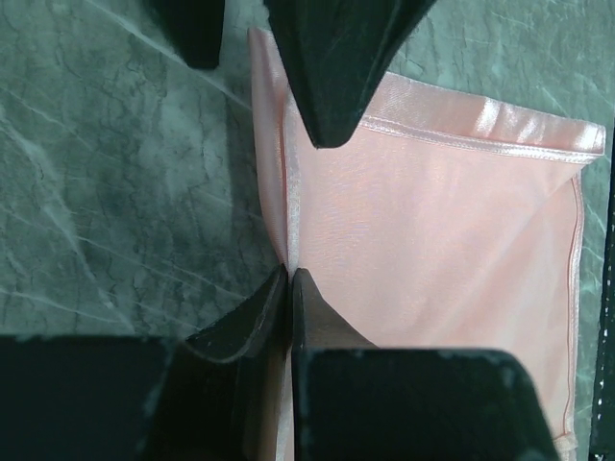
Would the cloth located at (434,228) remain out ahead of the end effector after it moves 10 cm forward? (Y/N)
N.
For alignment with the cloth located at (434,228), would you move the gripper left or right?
right
